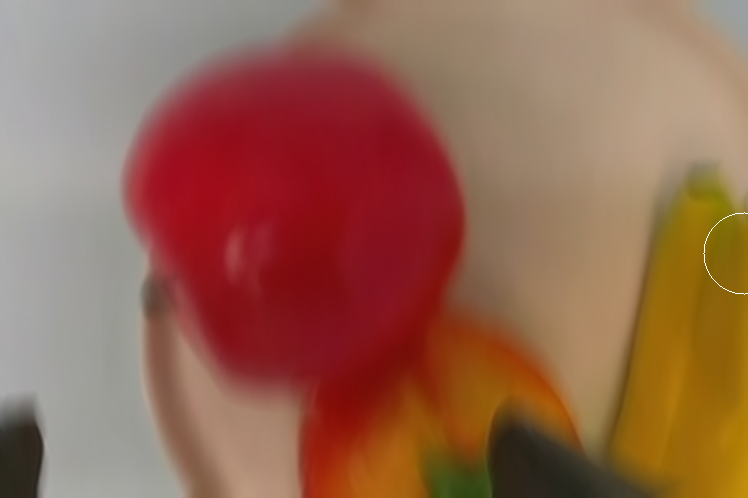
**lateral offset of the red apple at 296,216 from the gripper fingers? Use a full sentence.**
The side-to-side move that centers the gripper on the red apple at 296,216 is 0.8 cm right.

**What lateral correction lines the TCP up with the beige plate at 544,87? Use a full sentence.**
The TCP must translate sideways to align with the beige plate at 544,87, by 8.3 cm right.

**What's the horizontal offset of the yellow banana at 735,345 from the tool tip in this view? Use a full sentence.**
Taken left-right from the claw, the yellow banana at 735,345 is located 12.2 cm right.

